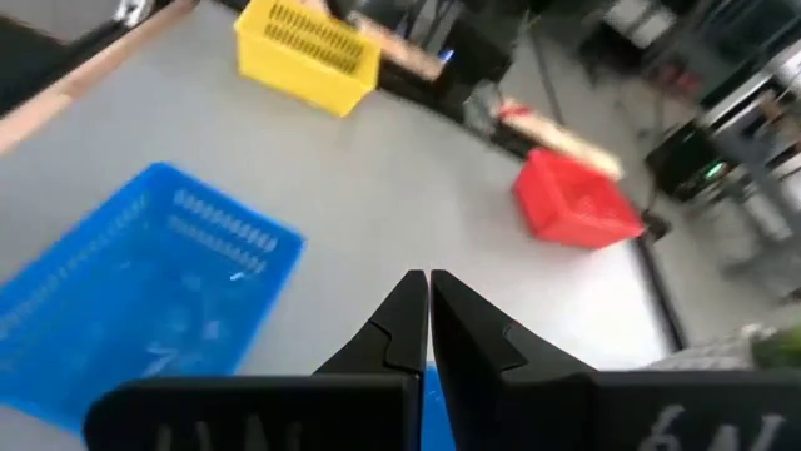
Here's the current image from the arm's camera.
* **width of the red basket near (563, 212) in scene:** 15.9 cm
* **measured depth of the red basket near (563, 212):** 46.0 cm
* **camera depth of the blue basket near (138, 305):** 25.6 cm
